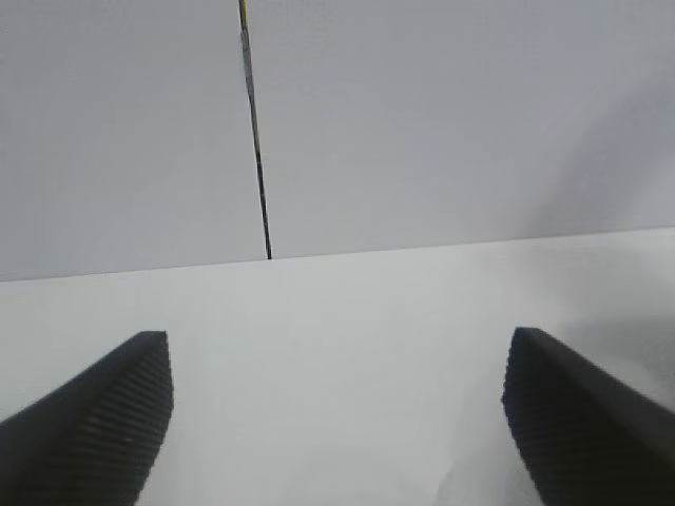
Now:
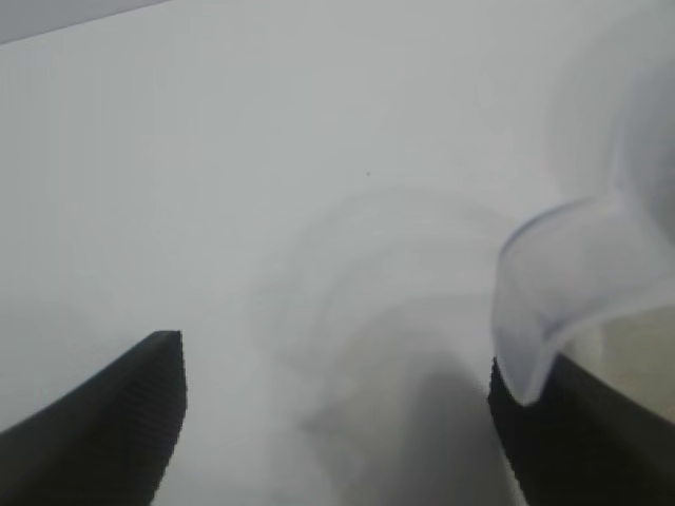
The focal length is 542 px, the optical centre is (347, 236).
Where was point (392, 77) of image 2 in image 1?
[385, 353]
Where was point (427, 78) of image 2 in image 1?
[407, 358]
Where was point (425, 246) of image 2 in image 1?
[389, 487]
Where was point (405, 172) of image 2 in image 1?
[384, 429]
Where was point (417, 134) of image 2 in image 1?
[395, 401]
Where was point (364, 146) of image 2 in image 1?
[360, 403]
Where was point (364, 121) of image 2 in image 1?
[362, 384]
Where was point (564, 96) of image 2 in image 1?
[491, 391]
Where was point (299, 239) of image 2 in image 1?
[310, 468]
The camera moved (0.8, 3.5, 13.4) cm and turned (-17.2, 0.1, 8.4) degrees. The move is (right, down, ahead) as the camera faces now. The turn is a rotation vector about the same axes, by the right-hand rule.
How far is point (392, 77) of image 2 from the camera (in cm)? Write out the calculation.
Match in image 1: (385, 353)
Lens distortion: small
Corrected for the turn = (385, 353) rotated by (17.2, -0.1, -8.4) degrees = (388, 182)
Disparity in y = 182 - 77 = 105 px
Pixels from centre = 182 - 236 = -54 px
Depth = (focal length * move down - pixels from centre * move ahead) / disparity = (542 * 3.5 - (-54) * 13.4) / 105 = (1897 - (-723.6)) / 105 = 2620.6 / 105 = 25.0 cm
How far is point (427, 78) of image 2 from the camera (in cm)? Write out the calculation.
Match in image 1: (407, 358)
Lens distortion: small
Corrected for the turn = (407, 358) rotated by (17.2, -0.1, -8.4) degrees = (410, 184)
Disparity in y = 184 - 78 = 106 px
Pixels from centre = 184 - 236 = -52 px
Depth = (focal length * move down - pixels from centre * move ahead) / disparity = (542 * 3.5 - (-52) * 13.4) / 106 = (1897 - (-696.8)) / 106 = 2593.8 / 106 = 24.5 cm
